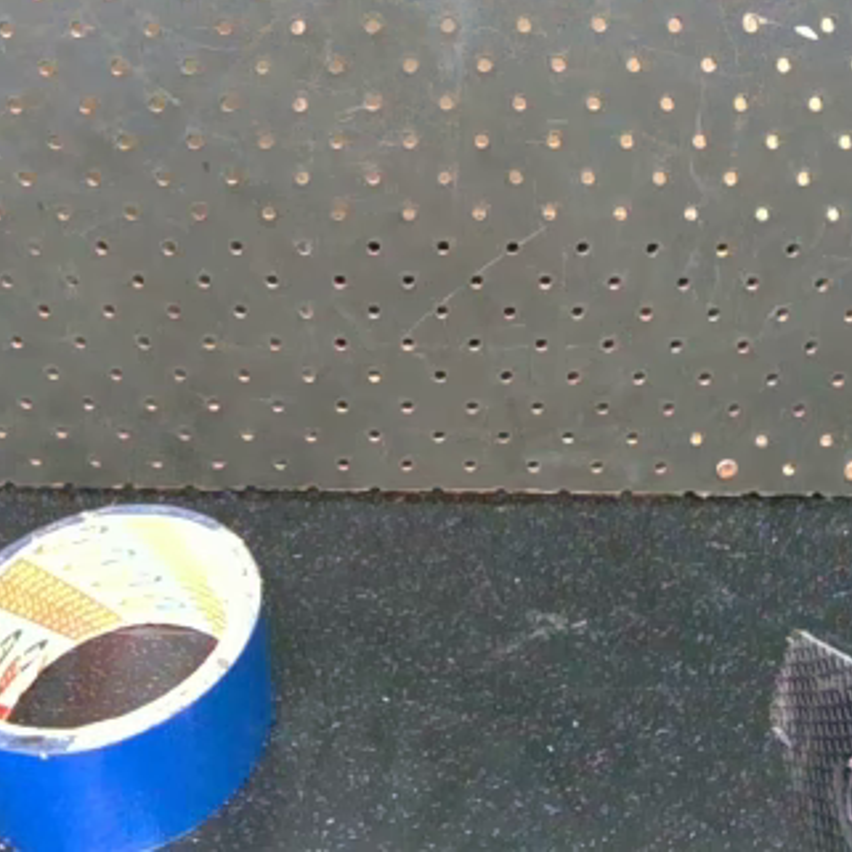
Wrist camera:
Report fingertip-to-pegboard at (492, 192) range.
I estimate 23.9 cm.
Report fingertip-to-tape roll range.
I estimate 15.0 cm.
